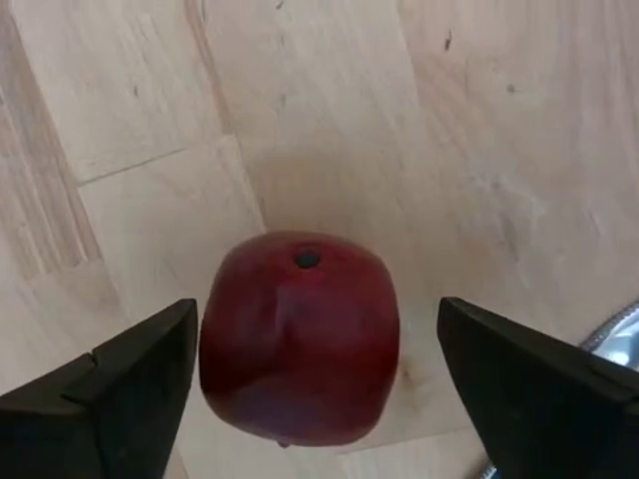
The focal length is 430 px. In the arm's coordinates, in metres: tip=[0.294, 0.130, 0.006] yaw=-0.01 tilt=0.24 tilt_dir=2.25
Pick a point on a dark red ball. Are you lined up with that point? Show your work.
Dark red ball: pixel (300, 339)
Going straight down, the gripper lands at: (316, 313)
Offset right in the picture ≈ -0.001 m
Offset up in the picture ≈ 0.006 m, after correcting for the viewing angle (in raw pixels, the point is below the landing spot)
Picture right, in the arm's axes = (cos(yaw), sin(yaw)) = (cos(-0.01), sin(-0.01)) = (1.000, -0.010)
Picture up, in the arm's axes = (-sin(yaw), cos(yaw)) = (0.010, 1.000)
Move = offset right × picture right + offset up × picture up = -0.001 × (1.000, -0.010) + 0.006 × (0.010, 1.000) = (-0.001, 0.006) m
Goal = tip + move = (0.294, 0.130) + (-0.001, 0.006) = (0.293, 0.136) m
Distance to move = √((-0.001)² + 0.006²) = 0.006 m
Lined up (within 0.02 m)? 0.006 < 0.02, so yes
